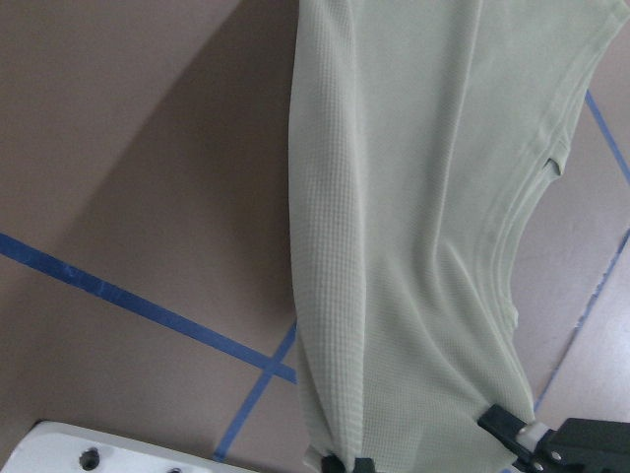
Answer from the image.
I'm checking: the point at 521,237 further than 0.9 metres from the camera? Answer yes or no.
no

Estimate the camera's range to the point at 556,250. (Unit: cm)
52.1 centimetres

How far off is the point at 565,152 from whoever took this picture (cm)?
48.0 centimetres

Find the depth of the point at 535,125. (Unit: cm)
44.7 centimetres

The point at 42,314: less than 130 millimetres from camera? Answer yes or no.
no

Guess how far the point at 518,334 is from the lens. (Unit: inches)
20.4 inches

